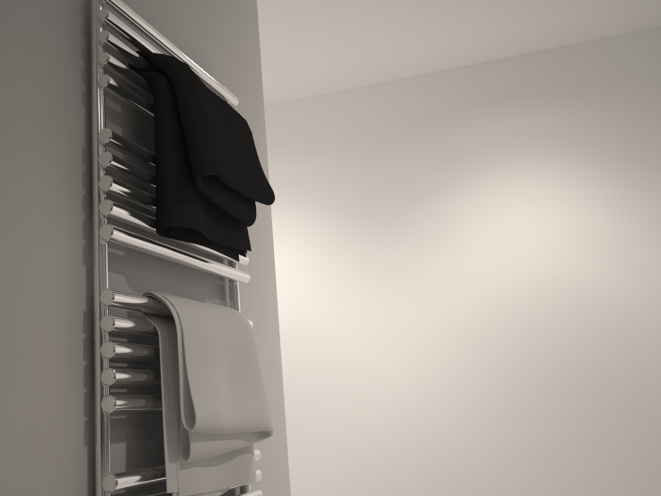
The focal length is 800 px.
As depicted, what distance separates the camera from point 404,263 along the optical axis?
9.98ft

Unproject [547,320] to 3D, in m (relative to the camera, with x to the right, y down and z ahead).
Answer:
(0.78, 0.26, 2.85)

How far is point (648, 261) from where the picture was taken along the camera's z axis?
109 inches

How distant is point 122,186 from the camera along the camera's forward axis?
1121 mm

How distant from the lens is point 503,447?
9.27 feet

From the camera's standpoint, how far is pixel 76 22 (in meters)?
1.15

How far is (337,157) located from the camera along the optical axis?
320cm

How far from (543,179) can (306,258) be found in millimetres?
963

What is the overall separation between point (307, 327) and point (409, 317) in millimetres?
407

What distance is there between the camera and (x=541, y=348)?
284 centimetres

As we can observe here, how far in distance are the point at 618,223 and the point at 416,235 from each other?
74cm

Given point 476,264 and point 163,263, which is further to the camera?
point 476,264

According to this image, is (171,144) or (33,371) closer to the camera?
(33,371)

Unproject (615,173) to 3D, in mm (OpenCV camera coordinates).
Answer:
(1035, -269, 2862)

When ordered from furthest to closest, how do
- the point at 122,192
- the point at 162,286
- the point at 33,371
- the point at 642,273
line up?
the point at 642,273
the point at 162,286
the point at 122,192
the point at 33,371

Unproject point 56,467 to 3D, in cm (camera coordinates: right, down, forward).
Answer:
(-33, 26, 98)

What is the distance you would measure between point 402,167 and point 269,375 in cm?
160

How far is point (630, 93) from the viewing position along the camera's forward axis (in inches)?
114

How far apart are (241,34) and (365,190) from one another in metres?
1.42

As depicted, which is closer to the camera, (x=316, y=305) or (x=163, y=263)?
(x=163, y=263)

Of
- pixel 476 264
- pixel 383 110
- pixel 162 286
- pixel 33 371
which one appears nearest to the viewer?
pixel 33 371

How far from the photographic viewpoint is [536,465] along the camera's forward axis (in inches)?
110

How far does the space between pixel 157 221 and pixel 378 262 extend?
6.38ft
